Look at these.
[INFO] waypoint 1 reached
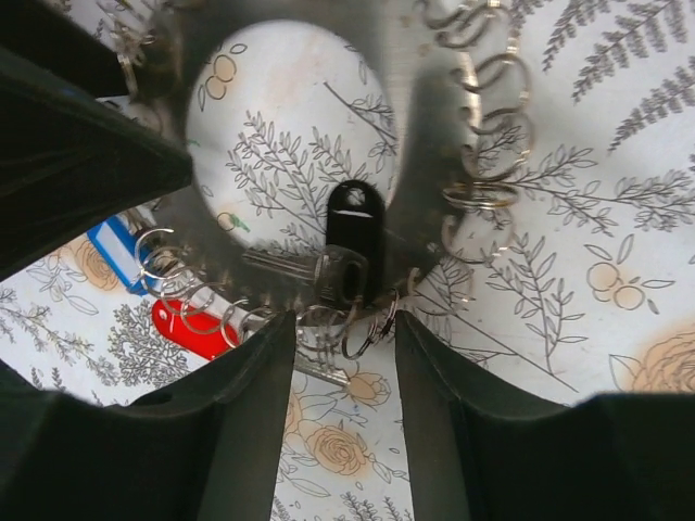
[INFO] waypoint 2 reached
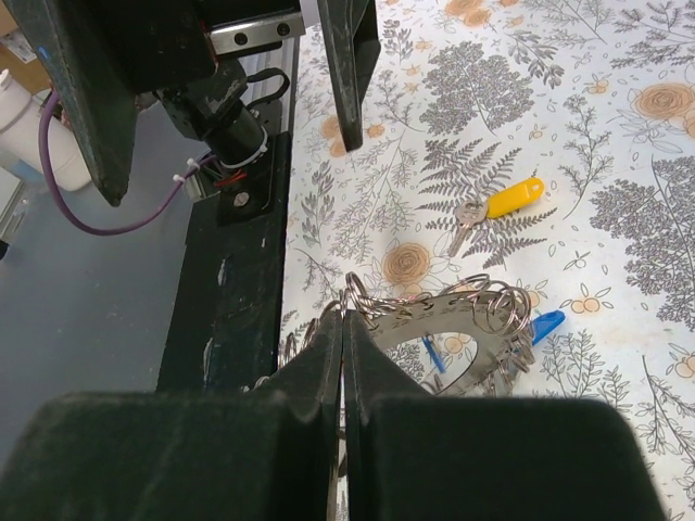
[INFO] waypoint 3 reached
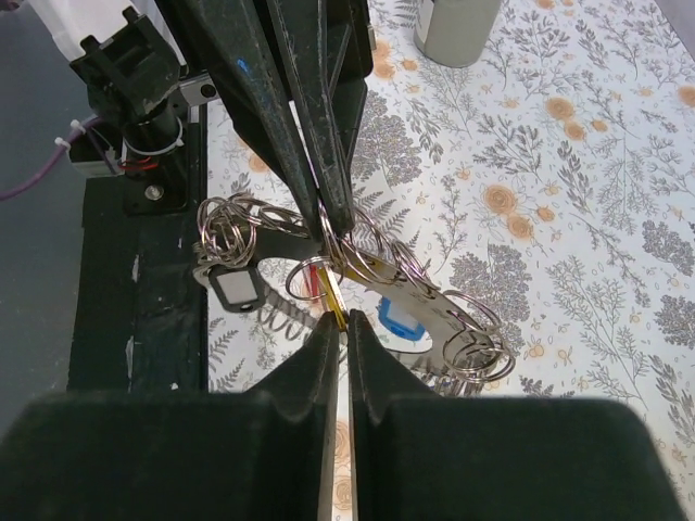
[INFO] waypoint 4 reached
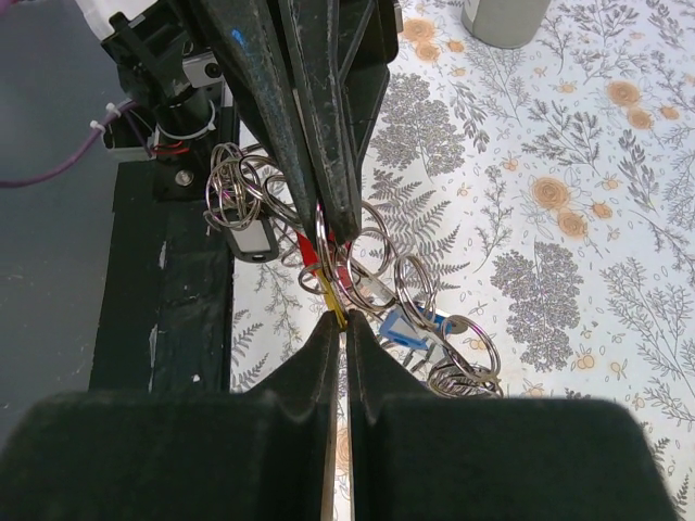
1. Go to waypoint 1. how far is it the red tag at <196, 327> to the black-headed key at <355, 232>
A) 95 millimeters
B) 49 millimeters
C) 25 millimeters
A)
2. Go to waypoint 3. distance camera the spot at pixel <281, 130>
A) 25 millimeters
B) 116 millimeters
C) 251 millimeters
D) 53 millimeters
B)
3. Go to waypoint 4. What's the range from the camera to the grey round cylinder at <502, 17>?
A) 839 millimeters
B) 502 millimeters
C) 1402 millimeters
B)
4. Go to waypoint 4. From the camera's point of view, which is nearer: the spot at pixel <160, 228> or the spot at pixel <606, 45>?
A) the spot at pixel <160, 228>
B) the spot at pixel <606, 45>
A)
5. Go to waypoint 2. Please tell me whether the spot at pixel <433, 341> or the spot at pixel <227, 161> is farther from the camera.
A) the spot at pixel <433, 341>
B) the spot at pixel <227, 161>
B)
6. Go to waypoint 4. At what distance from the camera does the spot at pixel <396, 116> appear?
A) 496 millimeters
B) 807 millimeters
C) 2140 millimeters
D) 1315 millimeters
A)
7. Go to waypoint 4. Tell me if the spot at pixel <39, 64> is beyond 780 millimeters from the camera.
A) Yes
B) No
B)
